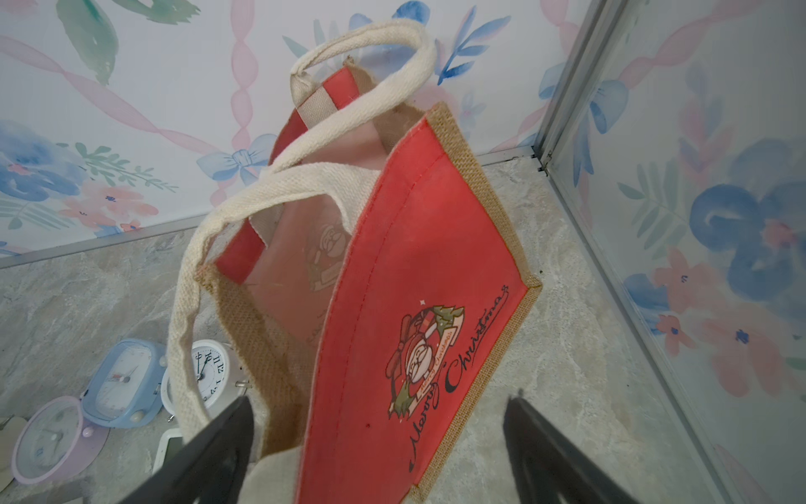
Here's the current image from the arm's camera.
> What's the remaining forward stroke to the canvas bag at (427, 262)?
Roughly 4.7 inches.
> Tell me whether the canvas bag at (427, 262) sits left of the fingers.
no
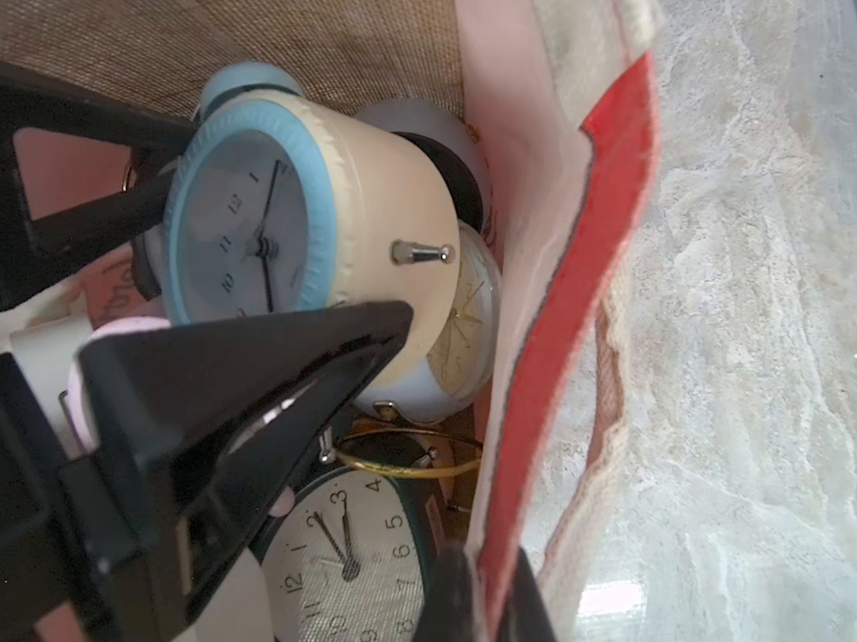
> What's the remaining forward stroke to the cream alarm clock at (271, 215)?
Roughly 3.4 inches.
> Tell me whether the cream alarm clock at (271, 215) sits left of the fingers.
yes
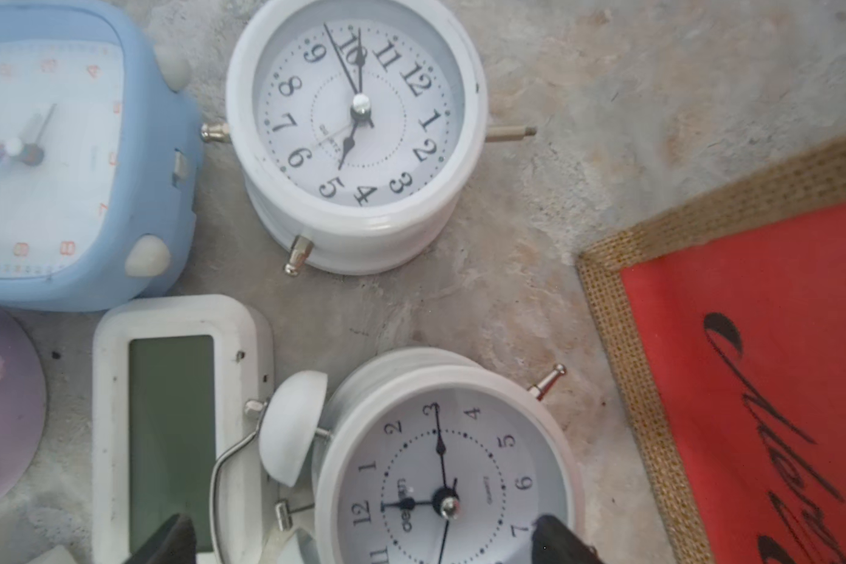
> What's the remaining forward stroke to the white digital clock at (175, 434)?
Roughly 1.4 inches.
> Tell me whether the white digital clock at (175, 434) sits left of the fingers.
yes
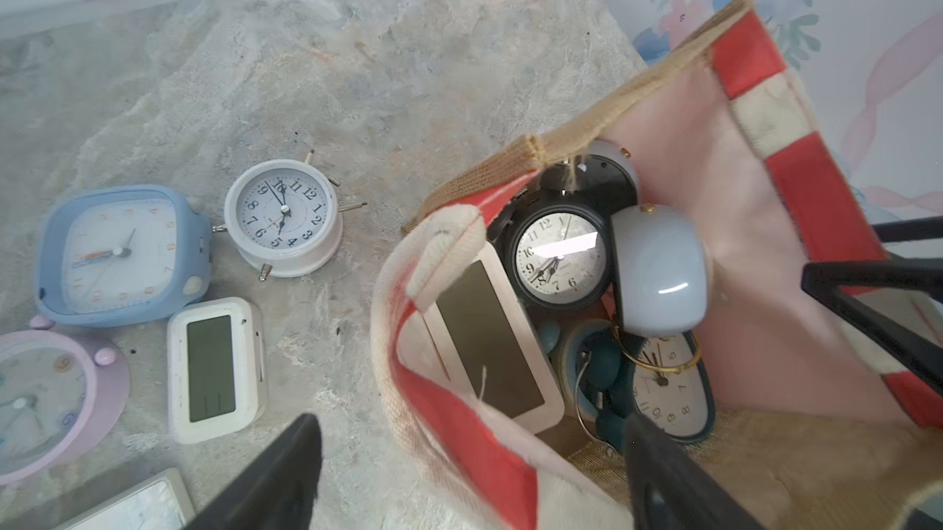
> What's the remaining forward stroke to the small white clock at (215, 369)?
Roughly 4.9 inches.
> Tell me whether the small white clock at (215, 369) sits left of the fingers.
yes
